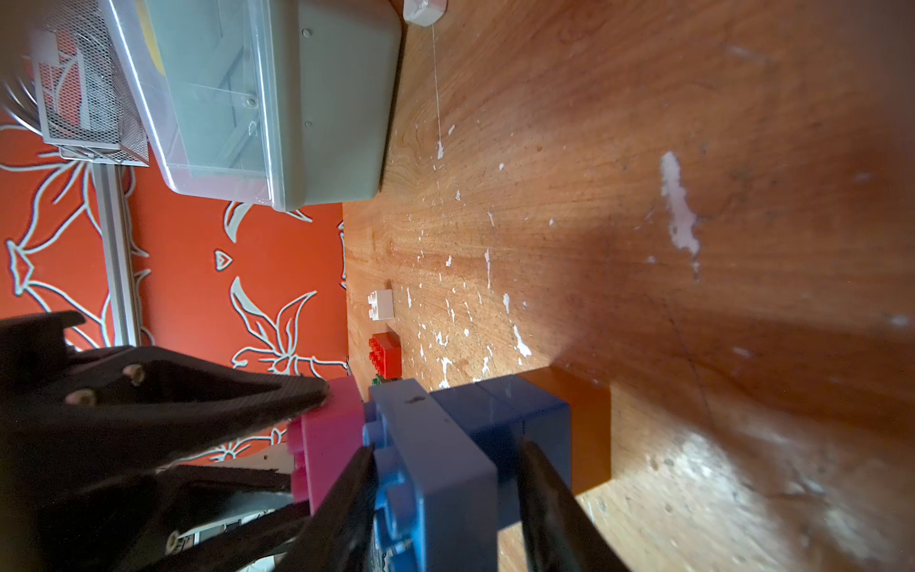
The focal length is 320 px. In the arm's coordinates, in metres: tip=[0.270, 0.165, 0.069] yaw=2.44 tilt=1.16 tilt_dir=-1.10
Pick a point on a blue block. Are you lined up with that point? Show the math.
Blue block: at (436, 473)
Spot straight below the gripper: (553, 430)
Gap right in the picture ≈ 0.018 m (measured in the arm's xy plane; from this camera angle, the point appears left of the landing spot)
Gap up in the picture ≈ 0.011 m (measured in the arm's xy plane; from this camera angle, the point appears below the landing spot)
Picture right, in the arm's axes = (cos(yaw), sin(yaw)) = (cos(2.44), sin(2.44)) = (-0.764, 0.645)
Picture up, in the arm's axes = (-sin(yaw), cos(yaw)) = (-0.645, -0.764)
Move = gap right × picture right + gap up × picture up = 0.018 × (-0.764, 0.645) + 0.011 × (-0.645, -0.764) = (-0.021, 0.003) m
Goal = tip + move = (0.270, 0.165) + (-0.021, 0.003) = (0.249, 0.168) m
Length of the move = √((-0.021)² + 0.003²) = 0.021 m
Lined up (within 0.02 m)? 0.021 ≥ 0.02, so no
